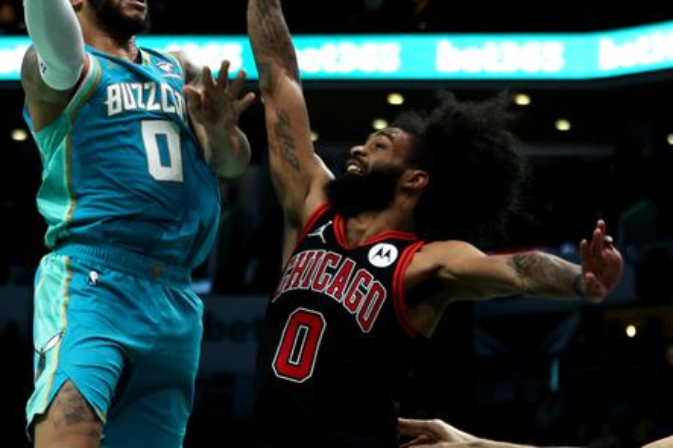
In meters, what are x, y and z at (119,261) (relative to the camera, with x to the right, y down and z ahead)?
(-0.79, 0.14, 6.11)

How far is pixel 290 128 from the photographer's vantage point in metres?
6.61

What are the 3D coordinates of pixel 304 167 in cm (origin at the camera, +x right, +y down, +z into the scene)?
(-13, -22, 662)

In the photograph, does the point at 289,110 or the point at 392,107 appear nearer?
the point at 289,110

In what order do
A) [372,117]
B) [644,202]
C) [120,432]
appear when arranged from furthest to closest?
1. [372,117]
2. [644,202]
3. [120,432]

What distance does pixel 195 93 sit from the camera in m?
6.30

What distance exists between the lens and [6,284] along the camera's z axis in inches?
919

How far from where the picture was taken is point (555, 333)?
23162 mm

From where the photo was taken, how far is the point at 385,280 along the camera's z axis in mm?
6024

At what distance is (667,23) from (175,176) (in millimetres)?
16867

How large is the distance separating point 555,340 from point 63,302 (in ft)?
57.0

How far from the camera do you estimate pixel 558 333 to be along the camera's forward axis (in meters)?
23.0

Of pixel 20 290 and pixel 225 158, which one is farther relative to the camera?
pixel 20 290

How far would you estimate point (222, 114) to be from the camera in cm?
626

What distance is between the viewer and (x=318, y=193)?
6.57 m

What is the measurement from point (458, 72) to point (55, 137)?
1635 cm

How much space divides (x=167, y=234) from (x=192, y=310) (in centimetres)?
31

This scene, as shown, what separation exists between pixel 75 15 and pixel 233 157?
0.83 meters

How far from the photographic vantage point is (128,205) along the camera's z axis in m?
6.14

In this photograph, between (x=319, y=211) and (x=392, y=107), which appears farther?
(x=392, y=107)

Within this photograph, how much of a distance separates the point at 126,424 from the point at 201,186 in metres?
0.95

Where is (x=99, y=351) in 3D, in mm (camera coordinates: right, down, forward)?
(-827, 445, 5838)

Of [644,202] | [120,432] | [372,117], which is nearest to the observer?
[120,432]
